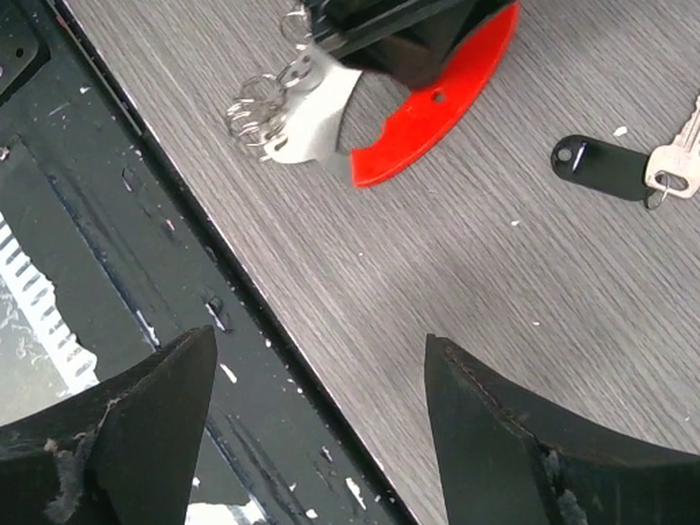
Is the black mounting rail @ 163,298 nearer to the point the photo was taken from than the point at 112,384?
no

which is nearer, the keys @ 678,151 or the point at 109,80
the keys @ 678,151

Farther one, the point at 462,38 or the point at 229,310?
the point at 229,310

